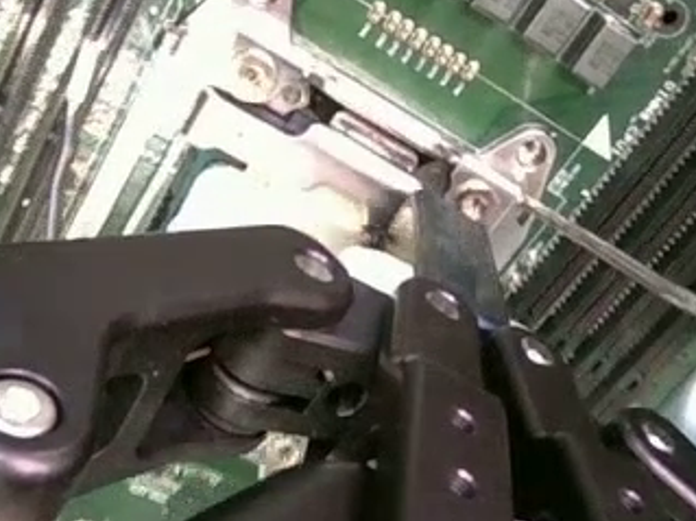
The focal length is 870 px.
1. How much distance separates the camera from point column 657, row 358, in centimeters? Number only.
18
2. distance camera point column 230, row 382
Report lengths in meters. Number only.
0.11
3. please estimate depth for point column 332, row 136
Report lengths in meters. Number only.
0.15
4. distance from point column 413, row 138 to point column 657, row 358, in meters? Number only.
0.08
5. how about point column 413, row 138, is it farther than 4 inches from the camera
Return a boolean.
True
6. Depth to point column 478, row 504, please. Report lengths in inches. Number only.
3
